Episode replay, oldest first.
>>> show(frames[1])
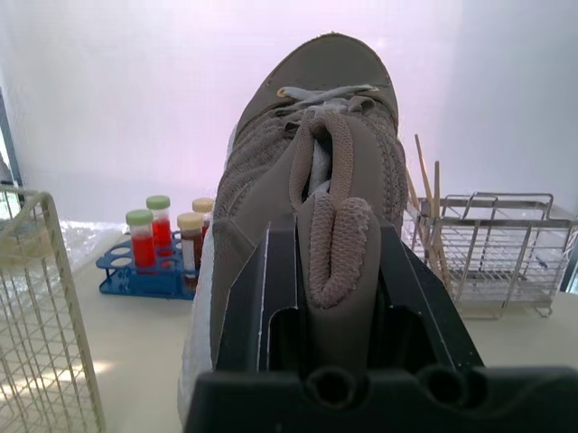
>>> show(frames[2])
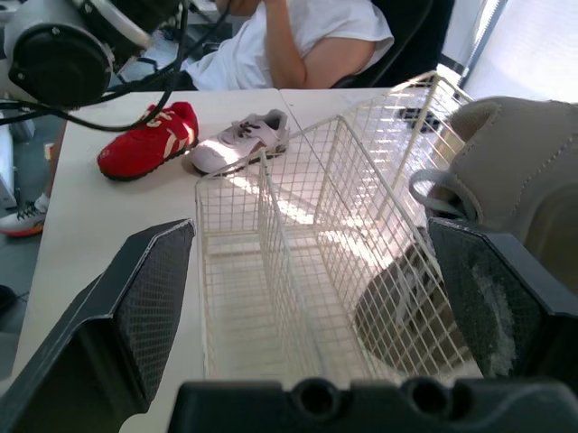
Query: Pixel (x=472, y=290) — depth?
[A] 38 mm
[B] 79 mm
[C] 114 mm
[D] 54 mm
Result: B
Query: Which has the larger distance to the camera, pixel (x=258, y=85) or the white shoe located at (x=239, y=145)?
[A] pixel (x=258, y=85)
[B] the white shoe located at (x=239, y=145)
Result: A
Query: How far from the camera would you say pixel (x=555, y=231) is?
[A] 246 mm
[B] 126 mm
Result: B
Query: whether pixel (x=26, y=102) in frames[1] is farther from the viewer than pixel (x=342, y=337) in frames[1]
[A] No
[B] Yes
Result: B
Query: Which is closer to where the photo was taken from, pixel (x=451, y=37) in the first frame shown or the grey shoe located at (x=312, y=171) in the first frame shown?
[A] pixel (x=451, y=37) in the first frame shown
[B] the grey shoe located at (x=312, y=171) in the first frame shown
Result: B
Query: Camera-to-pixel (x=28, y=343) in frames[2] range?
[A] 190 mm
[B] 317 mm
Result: B
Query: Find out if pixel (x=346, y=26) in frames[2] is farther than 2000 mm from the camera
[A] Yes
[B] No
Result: B
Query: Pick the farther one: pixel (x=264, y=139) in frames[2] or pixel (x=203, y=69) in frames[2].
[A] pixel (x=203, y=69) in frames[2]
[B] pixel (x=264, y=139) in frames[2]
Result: A
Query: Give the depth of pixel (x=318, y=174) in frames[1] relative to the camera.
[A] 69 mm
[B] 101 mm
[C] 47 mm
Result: B
